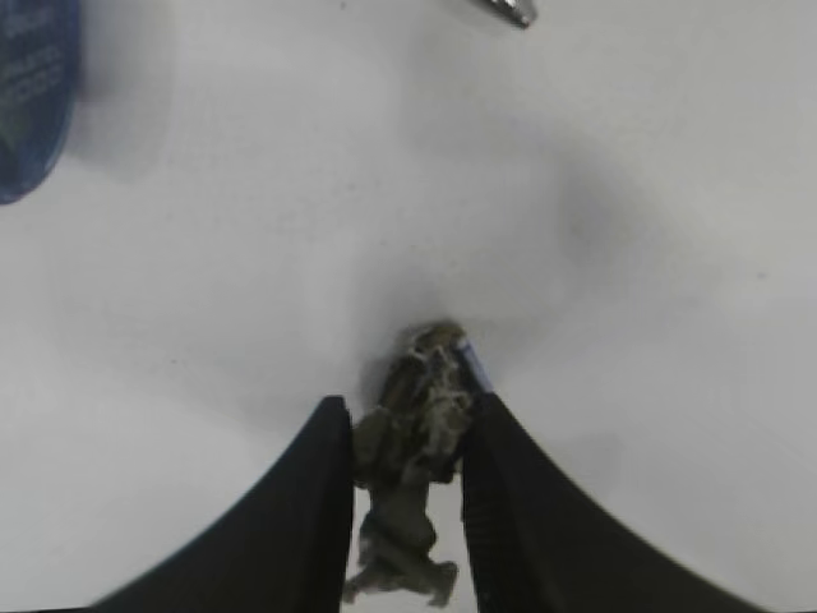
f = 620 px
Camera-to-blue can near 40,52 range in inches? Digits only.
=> 3.5
